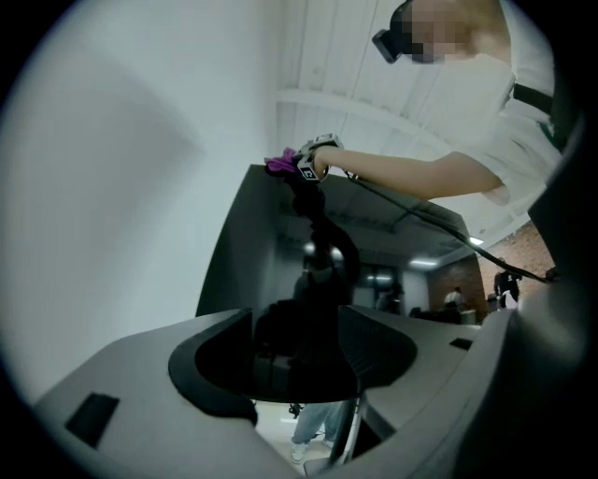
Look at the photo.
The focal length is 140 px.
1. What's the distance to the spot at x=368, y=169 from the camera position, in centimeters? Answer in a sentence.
Its depth is about 29.7 centimetres.
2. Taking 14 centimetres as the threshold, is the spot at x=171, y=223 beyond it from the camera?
yes
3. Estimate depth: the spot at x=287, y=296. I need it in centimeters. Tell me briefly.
Around 32.9 centimetres.
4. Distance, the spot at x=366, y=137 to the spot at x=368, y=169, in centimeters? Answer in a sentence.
They're about 155.6 centimetres apart.
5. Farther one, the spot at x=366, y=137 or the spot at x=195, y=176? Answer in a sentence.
The spot at x=366, y=137 is more distant.
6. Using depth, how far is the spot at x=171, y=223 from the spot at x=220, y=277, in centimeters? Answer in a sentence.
That's roughly 19.4 centimetres.
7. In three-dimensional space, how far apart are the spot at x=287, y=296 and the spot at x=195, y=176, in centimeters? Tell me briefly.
Approximately 43.9 centimetres.
